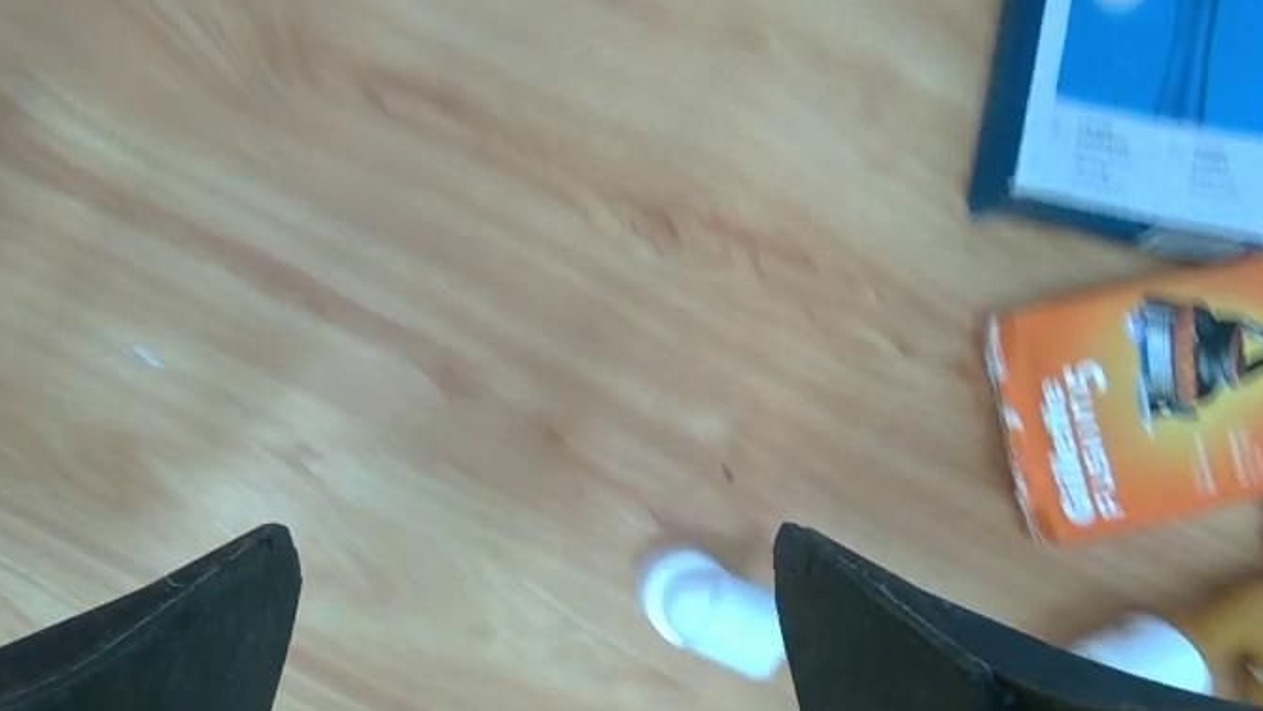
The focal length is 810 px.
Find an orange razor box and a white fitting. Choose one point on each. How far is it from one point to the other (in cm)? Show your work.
Orange razor box: pixel (1169, 377), depth ≈ 33.6 cm
White fitting: pixel (711, 613), depth ≈ 29.9 cm
Offset across the image ≈ 22.0 cm
Depth offset = 33.6 - 29.9 = 3.7 cm
Total distance = sqrt(offset across the image^2 + depth offset^2) = sqrt(22.0^2 + 3.7^2) = 22.3 cm
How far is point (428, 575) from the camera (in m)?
0.350
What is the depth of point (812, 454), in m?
0.354
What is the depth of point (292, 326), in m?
0.346
